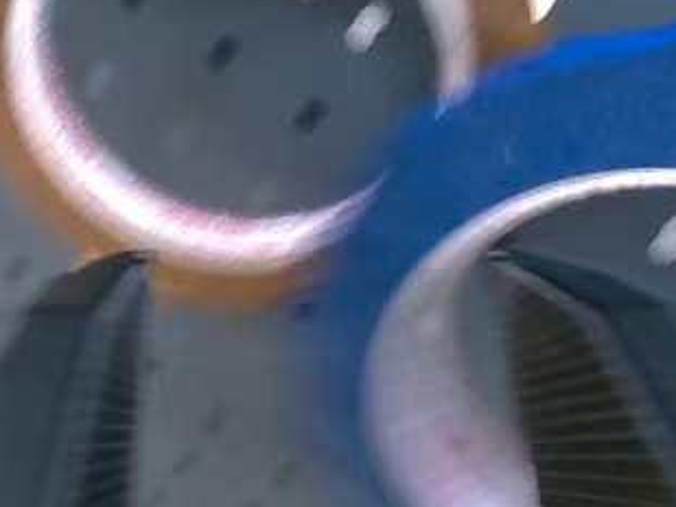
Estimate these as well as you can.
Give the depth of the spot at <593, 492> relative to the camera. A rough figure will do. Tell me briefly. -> It's about 8 centimeters away.
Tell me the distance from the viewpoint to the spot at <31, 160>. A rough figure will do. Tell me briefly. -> 16 centimeters.
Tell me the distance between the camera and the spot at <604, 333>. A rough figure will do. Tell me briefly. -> 8 centimeters, roughly.
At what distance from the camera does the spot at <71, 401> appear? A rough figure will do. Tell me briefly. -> Its depth is about 6 centimeters.
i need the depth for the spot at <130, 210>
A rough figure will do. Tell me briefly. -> Its depth is about 16 centimeters.
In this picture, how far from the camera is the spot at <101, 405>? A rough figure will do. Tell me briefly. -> I'd say 7 centimeters.
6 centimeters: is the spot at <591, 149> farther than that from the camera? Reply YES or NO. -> YES.
